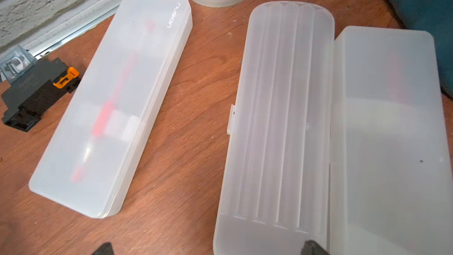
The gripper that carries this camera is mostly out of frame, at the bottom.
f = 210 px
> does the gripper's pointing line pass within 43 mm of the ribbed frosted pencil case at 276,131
no
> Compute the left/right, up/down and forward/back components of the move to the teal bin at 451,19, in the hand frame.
right: 188 mm, up: 92 mm and forward: 121 mm
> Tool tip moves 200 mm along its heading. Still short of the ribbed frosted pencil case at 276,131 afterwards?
no
